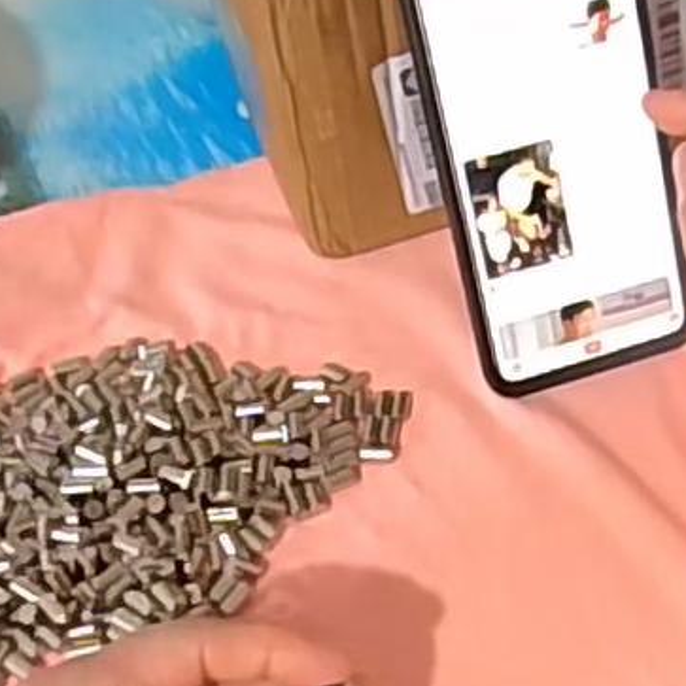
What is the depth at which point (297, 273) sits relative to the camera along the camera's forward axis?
0.473m

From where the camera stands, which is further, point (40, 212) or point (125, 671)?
point (40, 212)

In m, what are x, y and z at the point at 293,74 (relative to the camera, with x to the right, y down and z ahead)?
(-0.016, -0.088, 0.399)

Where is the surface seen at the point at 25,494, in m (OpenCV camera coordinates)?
(-0.101, 0.048, 0.412)

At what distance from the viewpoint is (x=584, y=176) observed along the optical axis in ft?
1.300

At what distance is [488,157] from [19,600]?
19.9cm

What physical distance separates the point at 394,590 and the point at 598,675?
67mm

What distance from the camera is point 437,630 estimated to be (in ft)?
1.223

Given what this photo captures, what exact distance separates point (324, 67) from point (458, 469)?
0.139m

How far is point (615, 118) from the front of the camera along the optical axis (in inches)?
15.34

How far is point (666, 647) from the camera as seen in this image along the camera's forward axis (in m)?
0.359

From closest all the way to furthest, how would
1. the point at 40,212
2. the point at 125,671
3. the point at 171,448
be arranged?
the point at 125,671, the point at 171,448, the point at 40,212

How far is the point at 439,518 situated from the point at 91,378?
138 mm

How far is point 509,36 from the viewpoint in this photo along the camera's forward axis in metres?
0.376

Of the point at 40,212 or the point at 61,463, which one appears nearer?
the point at 61,463

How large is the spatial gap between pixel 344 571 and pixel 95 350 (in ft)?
0.446

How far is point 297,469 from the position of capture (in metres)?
0.411

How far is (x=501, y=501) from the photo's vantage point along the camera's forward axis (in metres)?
0.398

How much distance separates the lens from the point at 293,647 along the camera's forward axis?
1.025ft

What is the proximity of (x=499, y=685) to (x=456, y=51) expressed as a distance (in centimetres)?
19.0

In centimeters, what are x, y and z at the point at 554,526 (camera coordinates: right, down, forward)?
(6.8, 5.8, 38.9)

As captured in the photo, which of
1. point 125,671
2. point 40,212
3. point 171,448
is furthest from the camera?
point 40,212
